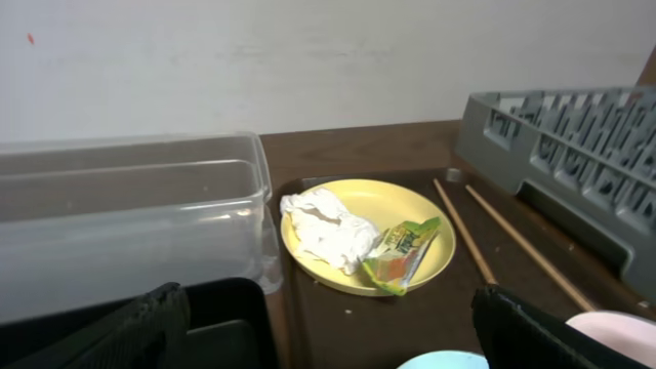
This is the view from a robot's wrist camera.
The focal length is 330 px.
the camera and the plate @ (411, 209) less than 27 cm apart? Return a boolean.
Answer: False
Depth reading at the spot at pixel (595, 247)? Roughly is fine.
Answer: 37 cm
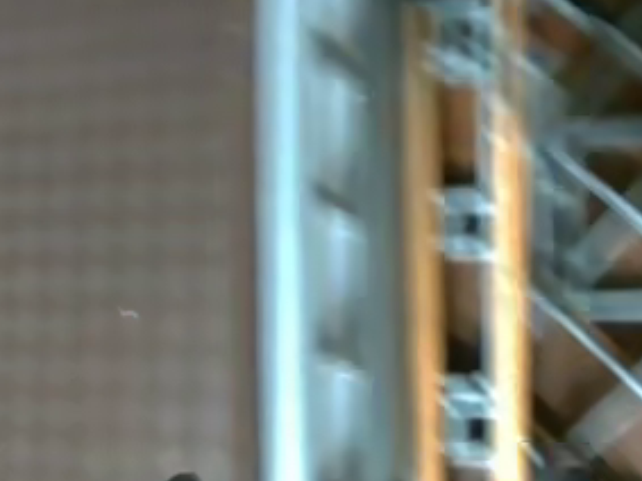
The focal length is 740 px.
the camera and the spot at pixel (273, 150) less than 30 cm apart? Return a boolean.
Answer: True
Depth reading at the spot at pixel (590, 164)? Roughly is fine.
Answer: 23 cm
